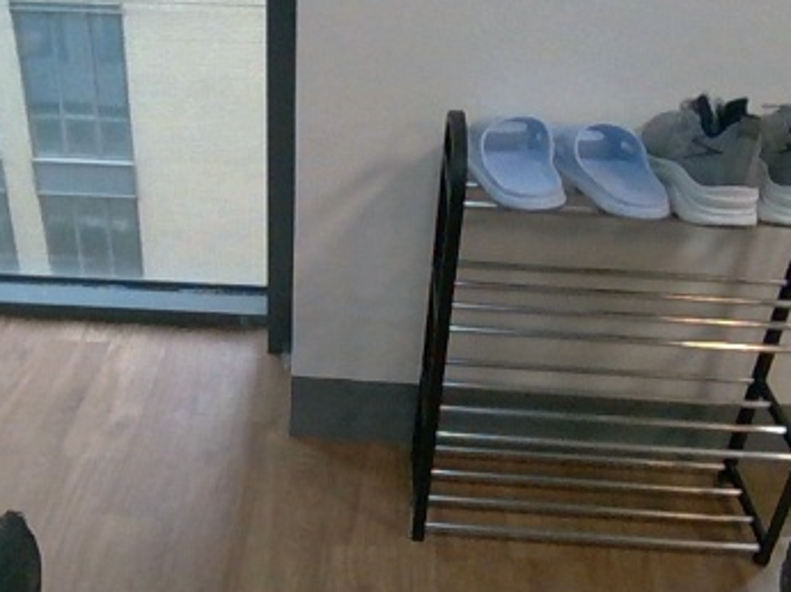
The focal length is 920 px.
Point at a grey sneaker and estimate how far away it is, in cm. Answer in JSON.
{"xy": [700, 145], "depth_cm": 99.9}
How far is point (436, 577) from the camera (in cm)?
112.6
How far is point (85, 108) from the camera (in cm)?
164.9
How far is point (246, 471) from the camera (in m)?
1.311
